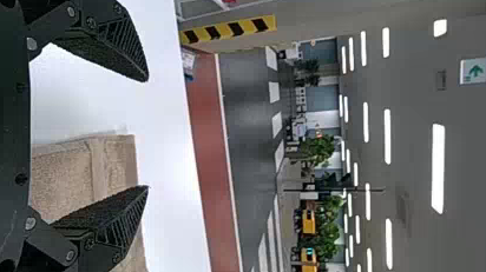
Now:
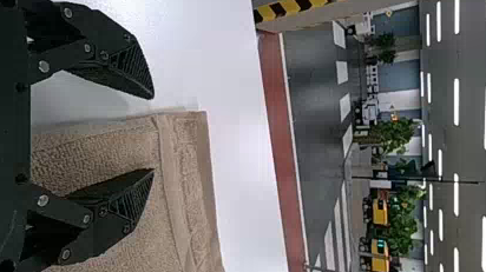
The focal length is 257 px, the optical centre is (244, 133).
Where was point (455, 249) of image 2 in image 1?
[368, 249]
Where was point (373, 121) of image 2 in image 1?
[301, 138]
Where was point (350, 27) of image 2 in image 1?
[281, 52]
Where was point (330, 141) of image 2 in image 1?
[264, 157]
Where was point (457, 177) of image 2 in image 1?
[368, 186]
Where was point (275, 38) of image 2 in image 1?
[211, 58]
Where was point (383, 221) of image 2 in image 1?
[312, 231]
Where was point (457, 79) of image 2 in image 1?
[365, 102]
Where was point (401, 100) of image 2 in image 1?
[325, 119]
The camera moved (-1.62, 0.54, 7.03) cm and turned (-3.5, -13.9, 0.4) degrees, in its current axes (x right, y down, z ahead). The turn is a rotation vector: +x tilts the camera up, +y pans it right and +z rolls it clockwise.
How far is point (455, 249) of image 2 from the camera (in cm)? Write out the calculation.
Same point in image 1: (368, 249)
Lens distortion: small
With the camera's turn undone = (368, 249) rotated by (3.5, 13.9, -0.4) degrees = (453, 247)
Disparity in x = 453 - 455 = -2 px, too small to triangulate
Estimated depth ≈ 721.1 cm
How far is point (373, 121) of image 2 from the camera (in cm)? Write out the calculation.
Same point in image 1: (301, 138)
Lens distortion: small
With the camera's turn undone = (301, 138) rotated by (3.5, 13.9, -0.4) degrees = (372, 121)
Disparity in x = 372 - 373 = -1 px, too small to triangulate
Estimated depth ≈ 855.7 cm
